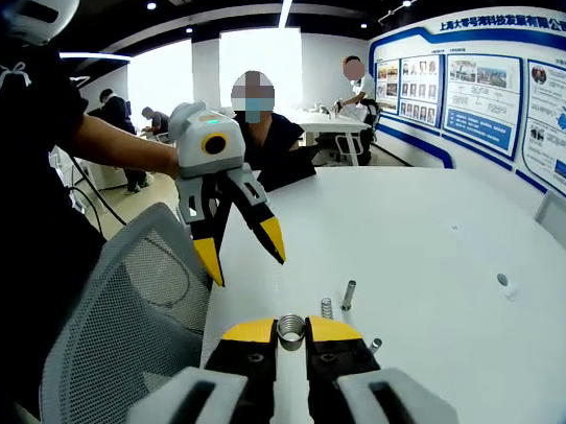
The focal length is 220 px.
In the comparison between the spot at (376, 81) and the spot at (190, 271), the closer to the camera is the spot at (190, 271).
The range from the camera to the spot at (363, 276) is 361mm.
Straight-line distance, the spot at (390, 123) to the spot at (190, 271): 4181mm.
From the look of it, the spot at (216, 156) is 224mm from the camera.
Along the camera's viewing axis, the spot at (390, 123) is 3505mm out.
From the spot at (376, 81) to the spot at (324, 168) it is 4144mm.
The distance separating the spot at (360, 94) and the spot at (216, 156) is roughly 2685mm.
The camera's distance to the spot at (324, 168) comes out to 848mm.
